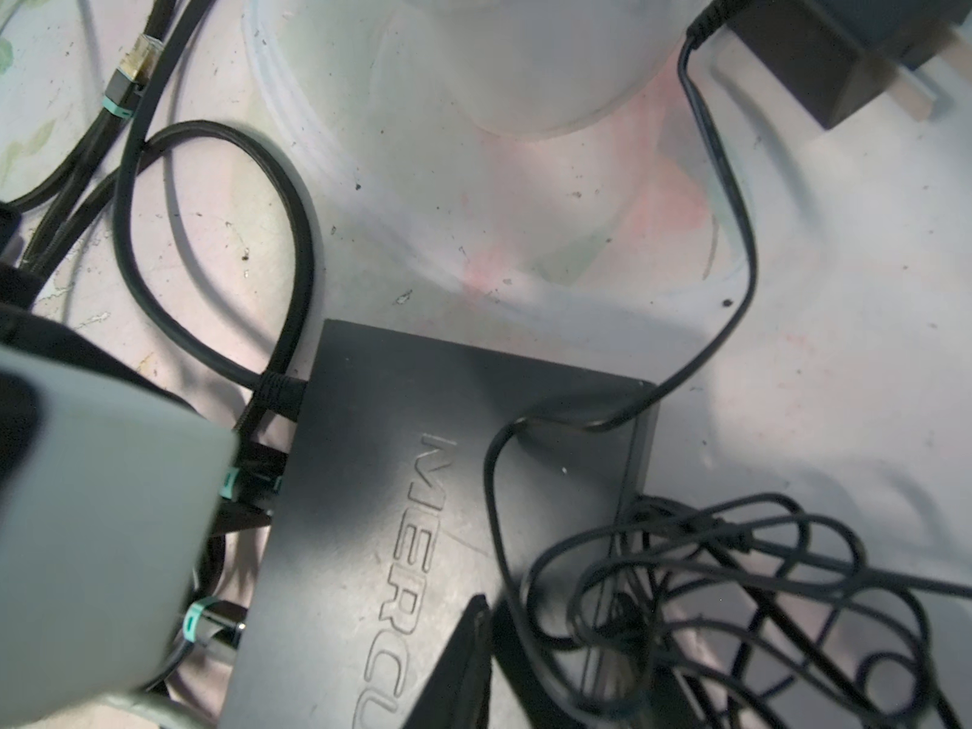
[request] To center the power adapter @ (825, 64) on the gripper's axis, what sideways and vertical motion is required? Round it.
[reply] 7 centimetres to the right, 11 centimetres up.
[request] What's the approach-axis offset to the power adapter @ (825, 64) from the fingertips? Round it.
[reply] 6 centimetres.
